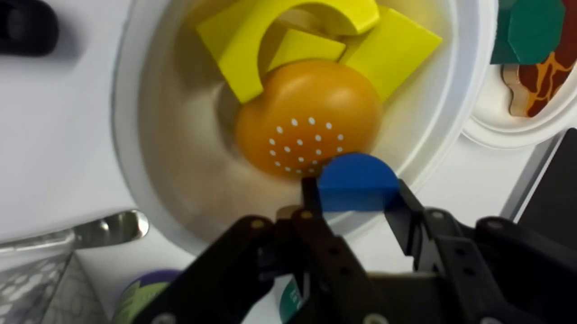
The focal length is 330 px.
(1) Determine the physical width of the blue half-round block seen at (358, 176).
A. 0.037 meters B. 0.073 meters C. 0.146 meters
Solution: A
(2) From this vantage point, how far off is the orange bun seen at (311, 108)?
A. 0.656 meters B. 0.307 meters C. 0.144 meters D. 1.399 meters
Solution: C
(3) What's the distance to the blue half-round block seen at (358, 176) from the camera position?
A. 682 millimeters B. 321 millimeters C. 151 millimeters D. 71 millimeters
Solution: C
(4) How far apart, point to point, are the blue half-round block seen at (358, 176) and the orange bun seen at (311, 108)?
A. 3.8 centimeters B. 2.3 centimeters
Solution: A
